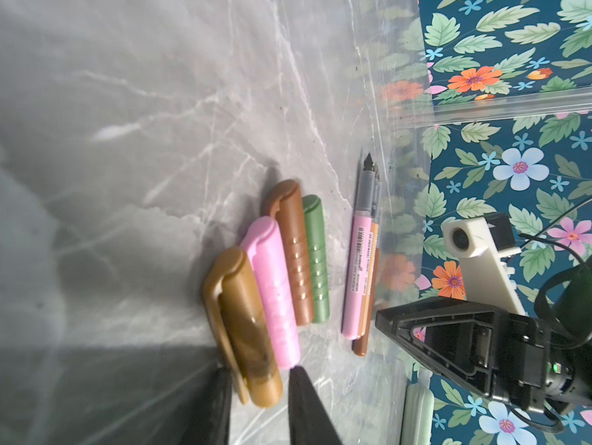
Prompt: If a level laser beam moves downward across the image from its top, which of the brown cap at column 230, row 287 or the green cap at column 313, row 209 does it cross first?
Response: the green cap

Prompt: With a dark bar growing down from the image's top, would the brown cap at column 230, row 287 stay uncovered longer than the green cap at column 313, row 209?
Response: yes

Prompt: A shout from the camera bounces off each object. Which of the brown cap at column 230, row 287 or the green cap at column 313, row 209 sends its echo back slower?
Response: the green cap

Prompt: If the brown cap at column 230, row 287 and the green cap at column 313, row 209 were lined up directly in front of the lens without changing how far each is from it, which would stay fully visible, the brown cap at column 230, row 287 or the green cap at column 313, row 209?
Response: the brown cap

